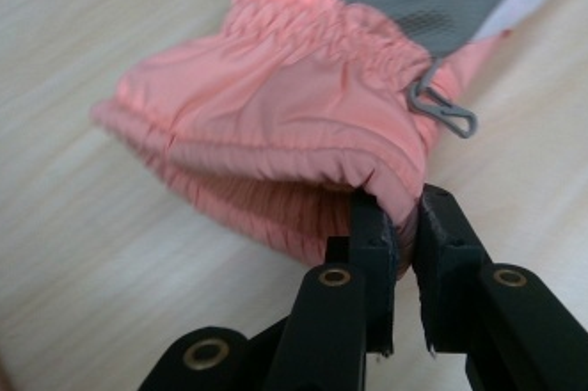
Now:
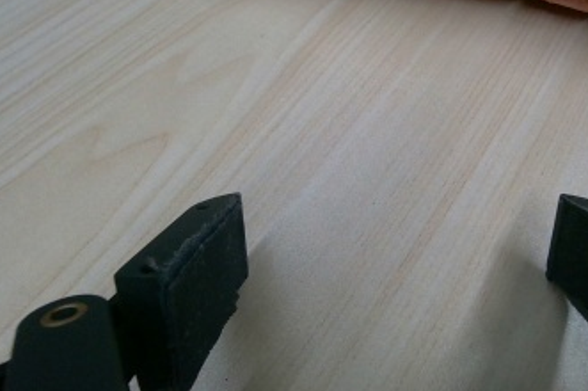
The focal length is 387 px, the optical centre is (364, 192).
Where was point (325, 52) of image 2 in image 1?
out of view
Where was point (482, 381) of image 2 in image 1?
out of view
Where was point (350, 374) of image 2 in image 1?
out of view
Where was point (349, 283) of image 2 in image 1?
out of view
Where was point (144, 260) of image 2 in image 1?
on the gripper
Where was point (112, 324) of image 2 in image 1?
on the gripper
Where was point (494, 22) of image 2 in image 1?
out of view
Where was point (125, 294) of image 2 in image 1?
on the gripper
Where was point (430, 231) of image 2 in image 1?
out of view
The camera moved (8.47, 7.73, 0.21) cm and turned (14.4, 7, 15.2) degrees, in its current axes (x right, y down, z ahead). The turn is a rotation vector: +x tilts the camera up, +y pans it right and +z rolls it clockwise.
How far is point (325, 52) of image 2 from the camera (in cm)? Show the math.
Same point in image 1: out of view, so can't triangulate
Depth by eye ≈ 14.1 cm
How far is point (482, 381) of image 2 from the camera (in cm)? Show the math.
Same point in image 1: out of view, so can't triangulate
Depth by eye ≈ 9.0 cm
